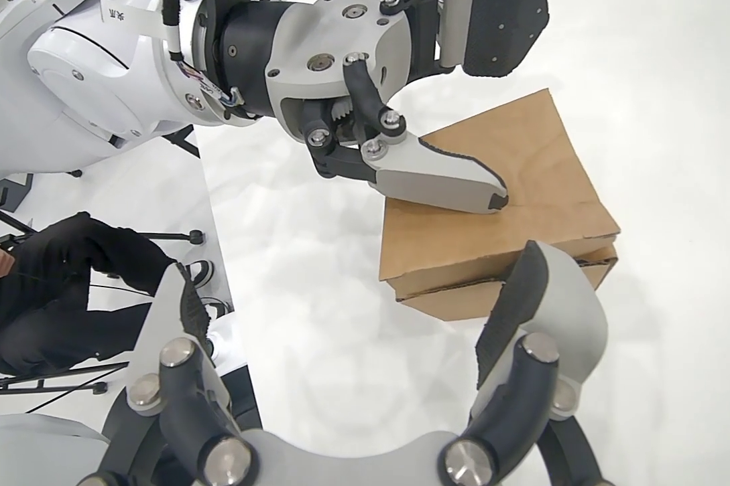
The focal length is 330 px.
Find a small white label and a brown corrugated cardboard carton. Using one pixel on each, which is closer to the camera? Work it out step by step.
Small white label: pixel (141, 22), depth ≈ 15.8 cm
Brown corrugated cardboard carton: pixel (448, 262), depth ≈ 13.3 cm
Compare the depths: 13.3 < 15.8
Closer to the camera: brown corrugated cardboard carton
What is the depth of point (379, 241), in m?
0.254
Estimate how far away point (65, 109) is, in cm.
20.9
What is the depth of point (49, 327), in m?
0.676
